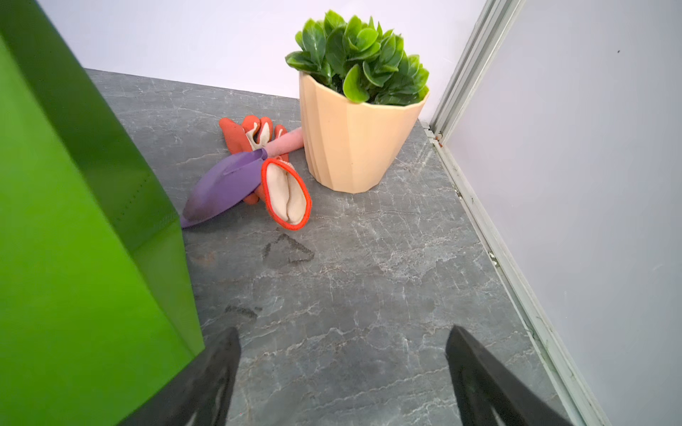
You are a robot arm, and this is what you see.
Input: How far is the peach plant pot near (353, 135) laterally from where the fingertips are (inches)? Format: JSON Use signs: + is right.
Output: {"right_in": 0.3}
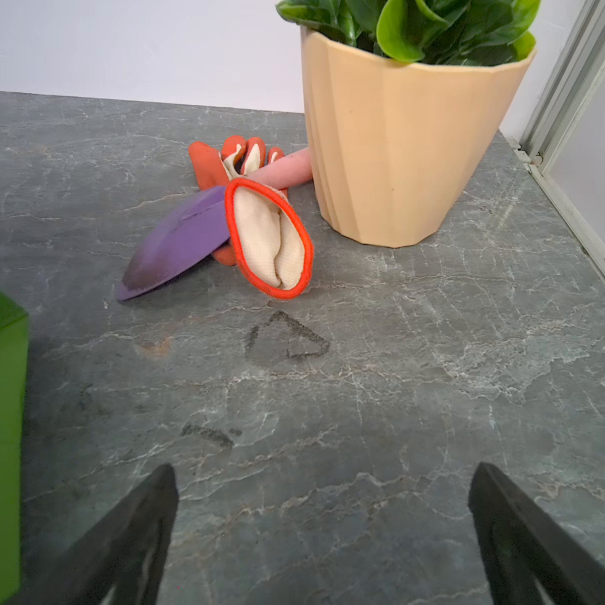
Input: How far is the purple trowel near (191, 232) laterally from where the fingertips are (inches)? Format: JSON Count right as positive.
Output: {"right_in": -3.5}
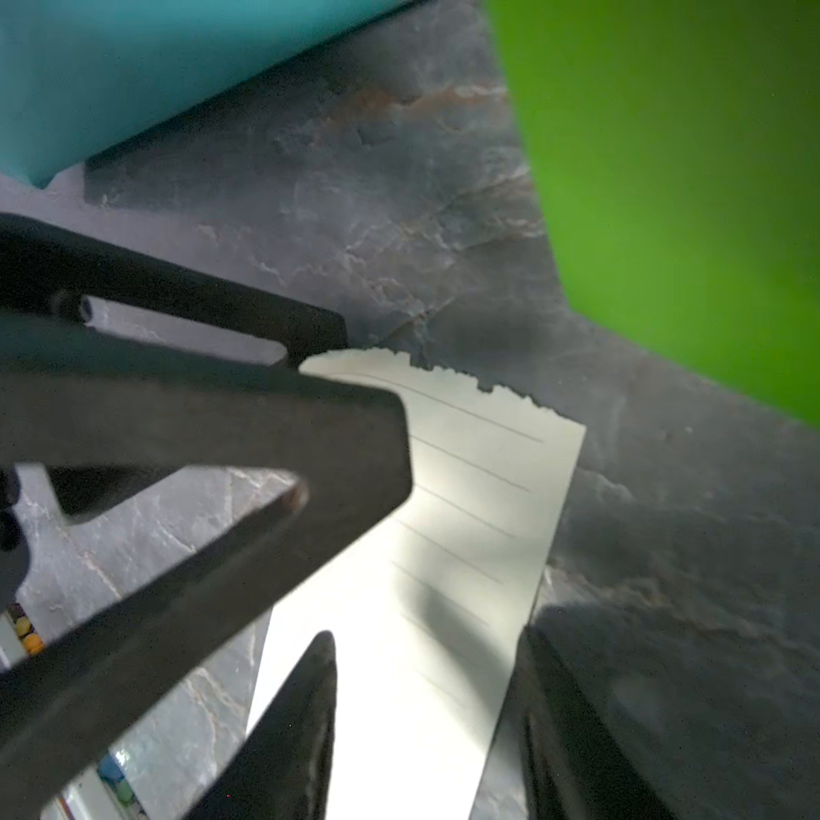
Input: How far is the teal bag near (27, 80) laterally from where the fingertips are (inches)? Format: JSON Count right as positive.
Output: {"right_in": -4.5}
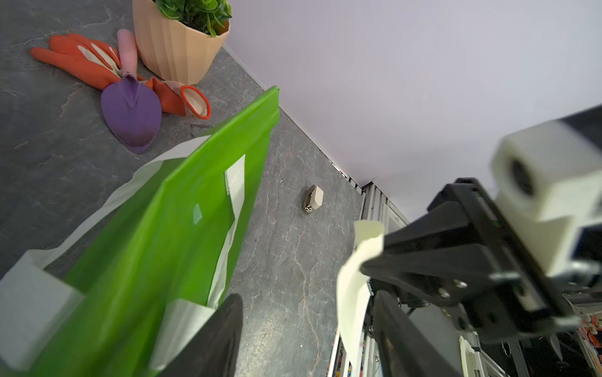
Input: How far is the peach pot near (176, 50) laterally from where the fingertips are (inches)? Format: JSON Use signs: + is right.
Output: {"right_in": -7.8}
